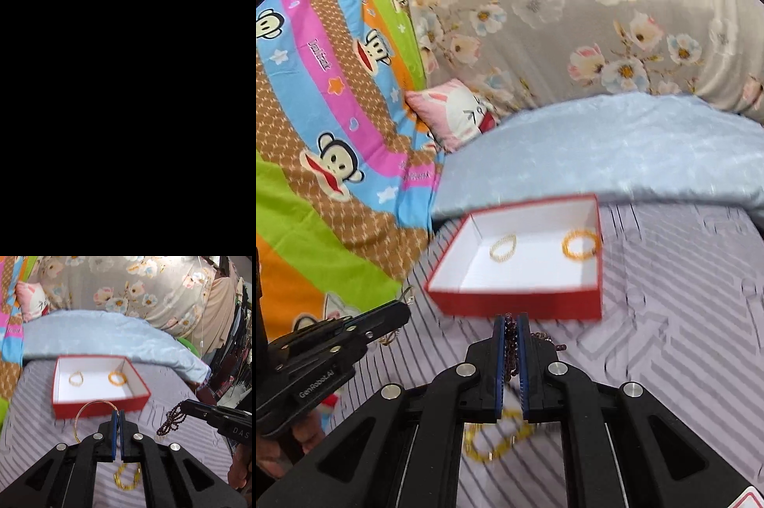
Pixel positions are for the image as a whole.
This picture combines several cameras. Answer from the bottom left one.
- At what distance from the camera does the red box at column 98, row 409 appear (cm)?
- Looks like 25.2 cm.
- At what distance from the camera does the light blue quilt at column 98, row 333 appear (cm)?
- Looks like 59.8 cm.
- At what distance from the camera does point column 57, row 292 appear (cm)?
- Looks like 70.1 cm.
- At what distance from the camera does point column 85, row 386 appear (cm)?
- Looks like 33.6 cm.
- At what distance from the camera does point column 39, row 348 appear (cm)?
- Looks like 35.3 cm.
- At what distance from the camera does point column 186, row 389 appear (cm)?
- Looks like 47.9 cm.
